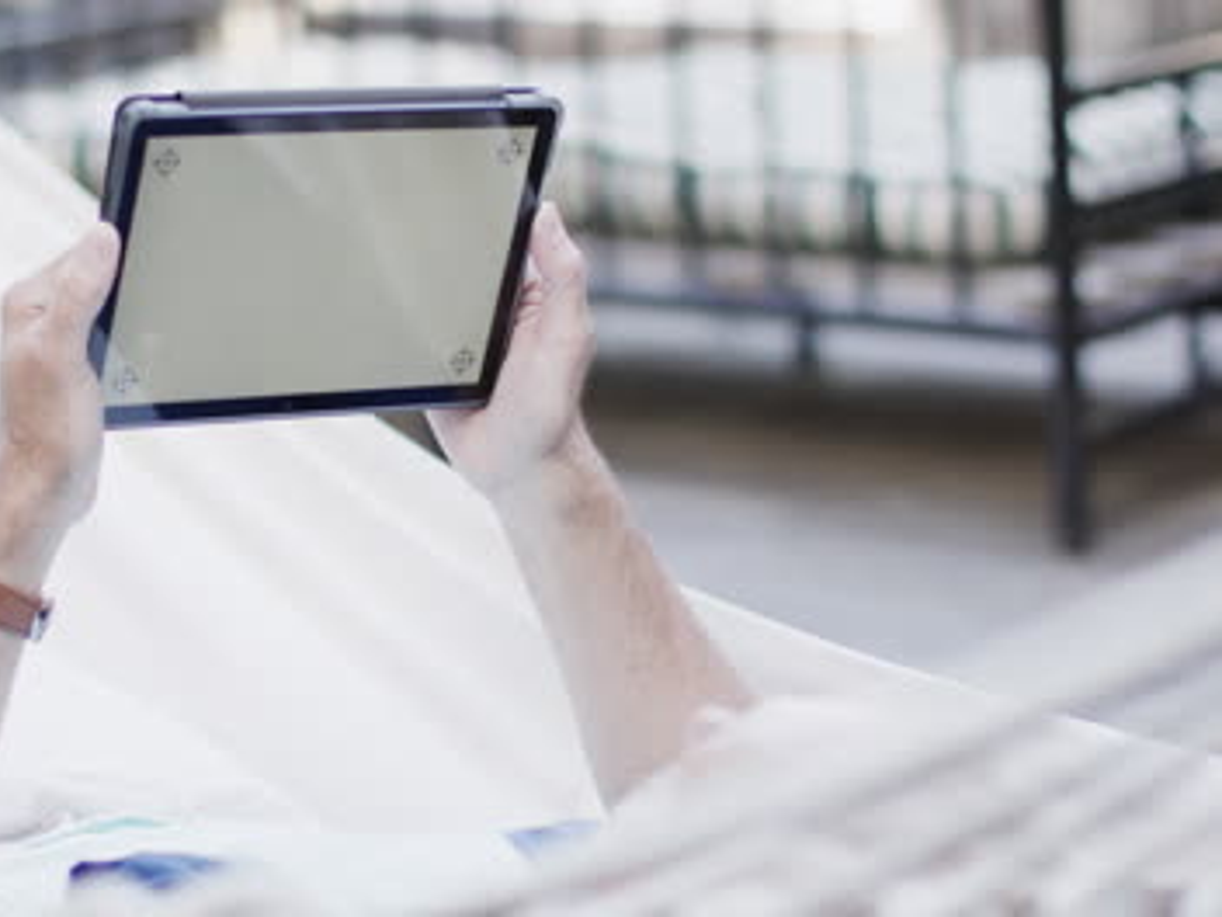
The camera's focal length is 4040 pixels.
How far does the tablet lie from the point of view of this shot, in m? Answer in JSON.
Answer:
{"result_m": 2.17}
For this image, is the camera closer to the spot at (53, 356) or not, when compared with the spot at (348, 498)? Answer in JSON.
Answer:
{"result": true}
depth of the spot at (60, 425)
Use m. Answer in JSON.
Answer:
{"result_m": 2.03}
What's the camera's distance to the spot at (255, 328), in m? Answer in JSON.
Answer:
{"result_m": 2.15}
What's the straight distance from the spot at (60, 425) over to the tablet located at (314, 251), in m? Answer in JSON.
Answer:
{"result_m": 0.21}
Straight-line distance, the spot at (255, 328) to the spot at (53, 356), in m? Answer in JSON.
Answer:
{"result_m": 0.16}
